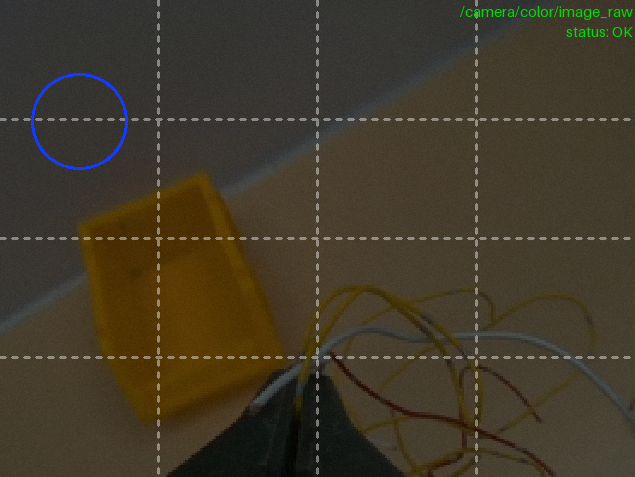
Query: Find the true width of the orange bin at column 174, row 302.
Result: ~0.123 m
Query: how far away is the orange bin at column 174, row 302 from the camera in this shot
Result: ~0.549 m
